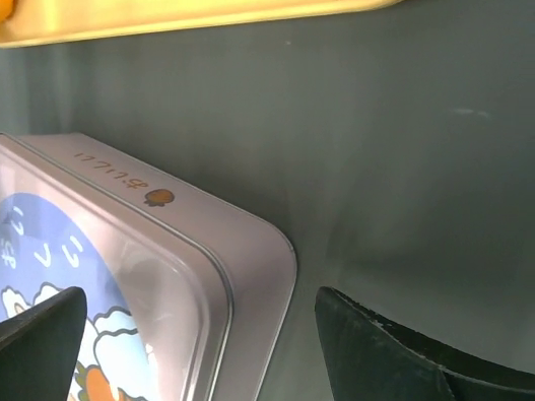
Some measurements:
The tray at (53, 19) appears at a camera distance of 0.238 meters.
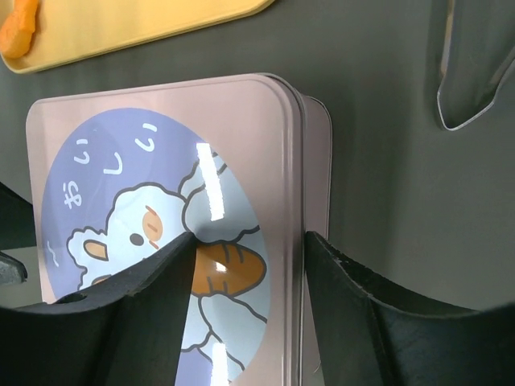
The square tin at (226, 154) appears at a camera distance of 0.135 meters.
